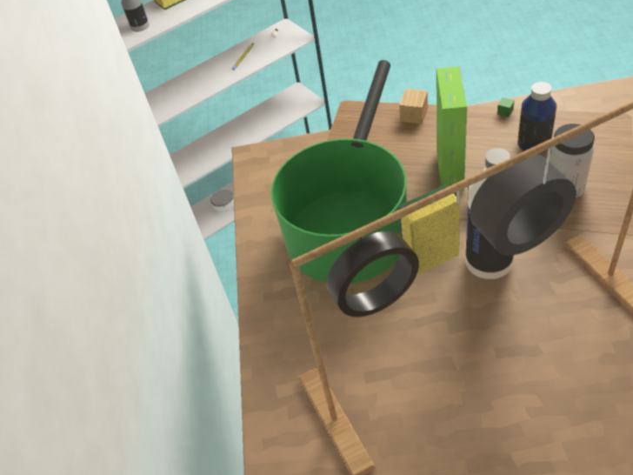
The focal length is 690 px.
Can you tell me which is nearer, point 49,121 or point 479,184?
point 49,121

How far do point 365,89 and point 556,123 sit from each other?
1706 millimetres

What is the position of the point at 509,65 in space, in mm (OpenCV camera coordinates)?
(786, -701, 2806)

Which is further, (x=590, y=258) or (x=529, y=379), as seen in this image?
(x=590, y=258)

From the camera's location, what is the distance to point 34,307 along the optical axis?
634 millimetres

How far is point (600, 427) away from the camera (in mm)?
837

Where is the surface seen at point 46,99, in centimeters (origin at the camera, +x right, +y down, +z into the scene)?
(-29.3, -15.0, 74.8)

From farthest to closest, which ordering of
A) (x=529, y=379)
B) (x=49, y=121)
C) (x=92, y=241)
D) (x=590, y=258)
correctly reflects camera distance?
(x=590, y=258) → (x=529, y=379) → (x=92, y=241) → (x=49, y=121)

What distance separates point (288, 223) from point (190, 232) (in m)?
0.438

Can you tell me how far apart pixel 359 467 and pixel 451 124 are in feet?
1.651

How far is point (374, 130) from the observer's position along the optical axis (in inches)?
49.09

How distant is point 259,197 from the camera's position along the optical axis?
3.862 feet

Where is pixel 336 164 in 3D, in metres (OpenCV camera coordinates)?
(0.033, -0.117, 1.108)

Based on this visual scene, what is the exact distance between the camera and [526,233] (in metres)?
0.813

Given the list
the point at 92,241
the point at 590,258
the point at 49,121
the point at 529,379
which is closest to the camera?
the point at 49,121

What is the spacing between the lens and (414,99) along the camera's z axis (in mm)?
1228

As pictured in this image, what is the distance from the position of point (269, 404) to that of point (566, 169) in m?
0.555

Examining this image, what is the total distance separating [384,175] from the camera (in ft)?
3.557

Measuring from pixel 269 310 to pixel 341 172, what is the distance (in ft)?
0.855

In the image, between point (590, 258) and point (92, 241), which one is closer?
point (92, 241)

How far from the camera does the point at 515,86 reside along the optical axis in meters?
2.716

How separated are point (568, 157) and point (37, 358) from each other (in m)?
0.768

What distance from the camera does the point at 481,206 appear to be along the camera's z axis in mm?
773
